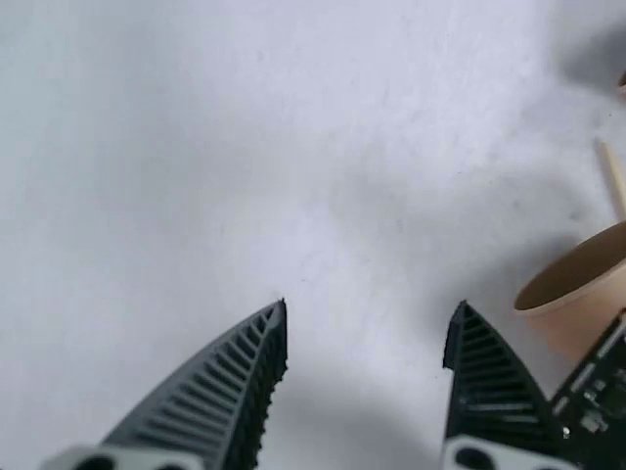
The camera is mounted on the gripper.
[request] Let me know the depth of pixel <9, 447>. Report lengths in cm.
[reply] about 28.5 centimetres
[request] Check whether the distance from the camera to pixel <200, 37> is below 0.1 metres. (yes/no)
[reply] no
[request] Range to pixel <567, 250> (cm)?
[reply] about 22.5 centimetres
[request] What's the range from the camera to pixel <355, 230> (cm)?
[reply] about 24.4 centimetres
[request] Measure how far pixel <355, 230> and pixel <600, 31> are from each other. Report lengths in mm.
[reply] about 161 millimetres
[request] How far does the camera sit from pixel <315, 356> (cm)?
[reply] about 24.8 centimetres
